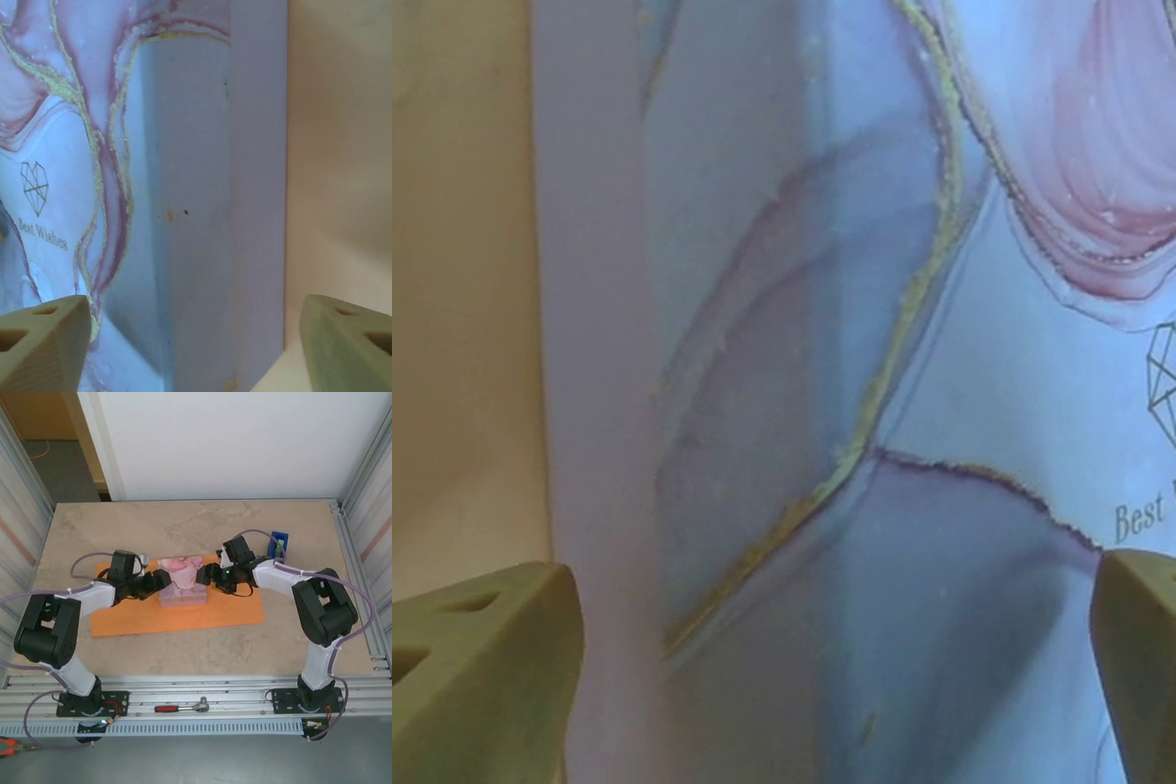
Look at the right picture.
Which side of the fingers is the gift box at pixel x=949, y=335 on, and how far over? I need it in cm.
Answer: right: 1.2 cm
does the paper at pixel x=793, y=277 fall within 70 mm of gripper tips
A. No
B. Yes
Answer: B.
